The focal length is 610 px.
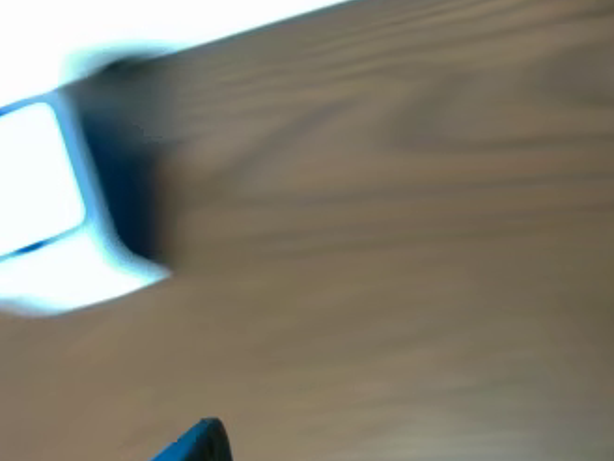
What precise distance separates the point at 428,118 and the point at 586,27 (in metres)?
0.10

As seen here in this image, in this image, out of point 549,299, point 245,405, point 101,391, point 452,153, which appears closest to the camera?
point 549,299

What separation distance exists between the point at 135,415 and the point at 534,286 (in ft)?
0.84

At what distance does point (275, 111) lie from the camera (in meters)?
0.39

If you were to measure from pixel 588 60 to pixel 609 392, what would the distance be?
0.559 ft

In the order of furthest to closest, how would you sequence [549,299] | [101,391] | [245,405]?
[101,391] → [245,405] → [549,299]

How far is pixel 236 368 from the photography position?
0.37 meters

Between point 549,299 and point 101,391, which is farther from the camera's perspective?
point 101,391

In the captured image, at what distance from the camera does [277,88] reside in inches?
15.27

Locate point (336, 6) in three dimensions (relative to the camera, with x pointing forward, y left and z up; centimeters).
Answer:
(37.5, -2.0, 13.8)

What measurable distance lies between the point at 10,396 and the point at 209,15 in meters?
0.29

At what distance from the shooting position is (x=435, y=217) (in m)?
0.33

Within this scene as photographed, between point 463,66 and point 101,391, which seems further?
point 101,391

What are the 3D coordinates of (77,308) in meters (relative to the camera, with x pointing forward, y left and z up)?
(0.433, 0.150, -0.052)

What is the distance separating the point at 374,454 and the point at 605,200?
0.18 meters

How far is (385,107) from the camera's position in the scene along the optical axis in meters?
0.35

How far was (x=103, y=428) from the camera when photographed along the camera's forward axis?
1.333 ft

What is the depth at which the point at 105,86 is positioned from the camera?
45.5cm

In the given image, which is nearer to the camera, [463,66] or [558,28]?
[558,28]

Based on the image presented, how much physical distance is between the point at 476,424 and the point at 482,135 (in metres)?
0.15

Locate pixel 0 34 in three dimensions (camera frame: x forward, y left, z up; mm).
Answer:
(378, 171, 111)

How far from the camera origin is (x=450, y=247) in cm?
31.8

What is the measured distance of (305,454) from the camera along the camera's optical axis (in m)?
0.34
